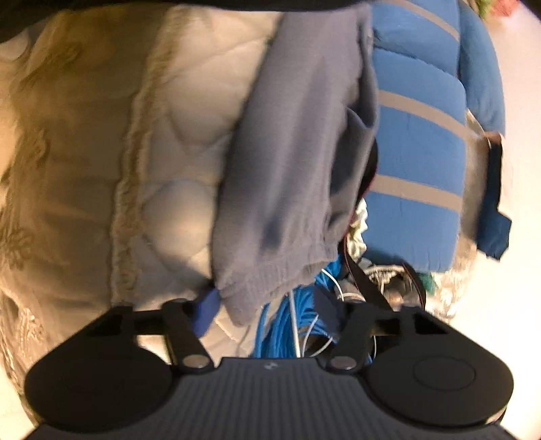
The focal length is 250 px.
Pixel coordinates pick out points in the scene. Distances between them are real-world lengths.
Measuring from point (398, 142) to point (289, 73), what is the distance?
1.606ft

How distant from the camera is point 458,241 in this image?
0.62 metres

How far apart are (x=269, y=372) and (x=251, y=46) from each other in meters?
0.16

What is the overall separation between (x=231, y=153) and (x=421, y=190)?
21.74 inches

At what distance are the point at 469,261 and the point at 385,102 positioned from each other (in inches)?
21.48

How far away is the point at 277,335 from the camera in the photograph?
26.2 centimetres

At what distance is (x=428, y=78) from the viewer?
0.49 meters

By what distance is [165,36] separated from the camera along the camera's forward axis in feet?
0.27

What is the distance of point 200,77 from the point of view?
10.6cm

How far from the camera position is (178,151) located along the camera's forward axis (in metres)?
0.11

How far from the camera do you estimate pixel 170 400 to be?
0.135 ft

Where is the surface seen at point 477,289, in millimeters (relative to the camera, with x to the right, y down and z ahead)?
(708, 206, 615)

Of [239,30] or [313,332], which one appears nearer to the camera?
[239,30]

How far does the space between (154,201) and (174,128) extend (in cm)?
3.6

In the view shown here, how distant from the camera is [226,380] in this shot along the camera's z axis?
0.05 metres

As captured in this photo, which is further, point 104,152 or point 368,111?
point 368,111

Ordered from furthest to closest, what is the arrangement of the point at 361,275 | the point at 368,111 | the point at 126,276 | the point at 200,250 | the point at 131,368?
the point at 361,275
the point at 368,111
the point at 200,250
the point at 126,276
the point at 131,368

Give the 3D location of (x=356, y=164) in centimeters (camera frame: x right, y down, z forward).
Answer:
(11.4, -8.4, 30.7)

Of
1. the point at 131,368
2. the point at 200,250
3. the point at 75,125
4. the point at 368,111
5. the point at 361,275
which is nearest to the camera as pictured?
the point at 131,368

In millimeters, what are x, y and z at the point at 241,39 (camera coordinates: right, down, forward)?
(-16, -110, 114)

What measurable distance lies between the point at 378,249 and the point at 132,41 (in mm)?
595

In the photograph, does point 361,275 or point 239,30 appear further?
point 361,275

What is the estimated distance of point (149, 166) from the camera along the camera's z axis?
102 mm
